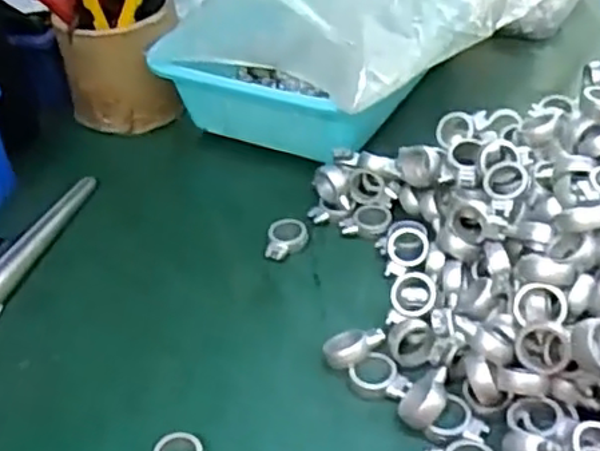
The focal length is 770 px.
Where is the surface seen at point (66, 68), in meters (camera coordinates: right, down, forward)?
(-0.188, -0.126, 0.610)

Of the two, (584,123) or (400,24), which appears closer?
(584,123)

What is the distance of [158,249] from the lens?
1.708 feet

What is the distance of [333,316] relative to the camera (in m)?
0.457

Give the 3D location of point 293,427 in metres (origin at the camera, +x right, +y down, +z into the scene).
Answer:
(-0.004, 0.107, 0.403)

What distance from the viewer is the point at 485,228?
17.72 inches

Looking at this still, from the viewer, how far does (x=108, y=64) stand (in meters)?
0.585

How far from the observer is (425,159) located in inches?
19.81

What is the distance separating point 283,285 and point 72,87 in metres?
0.265

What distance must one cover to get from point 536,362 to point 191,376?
0.187 meters

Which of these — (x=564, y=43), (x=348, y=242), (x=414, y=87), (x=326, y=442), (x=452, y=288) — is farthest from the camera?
(x=564, y=43)

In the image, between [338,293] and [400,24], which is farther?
[400,24]

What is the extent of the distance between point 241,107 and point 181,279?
0.144m

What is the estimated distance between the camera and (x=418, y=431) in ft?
1.270

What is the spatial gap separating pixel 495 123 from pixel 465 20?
0.335 ft

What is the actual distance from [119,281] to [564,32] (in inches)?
18.42

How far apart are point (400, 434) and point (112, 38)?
1.210 ft

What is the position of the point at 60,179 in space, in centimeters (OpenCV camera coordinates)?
(-18.3, -3.5, 57.6)

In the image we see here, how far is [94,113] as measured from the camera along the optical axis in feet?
1.996

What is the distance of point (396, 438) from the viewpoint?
386mm

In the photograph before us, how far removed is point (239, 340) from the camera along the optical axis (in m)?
0.456

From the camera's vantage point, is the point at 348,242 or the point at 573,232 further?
the point at 348,242

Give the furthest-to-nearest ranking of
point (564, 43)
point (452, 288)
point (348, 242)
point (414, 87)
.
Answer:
point (564, 43) > point (414, 87) > point (348, 242) > point (452, 288)
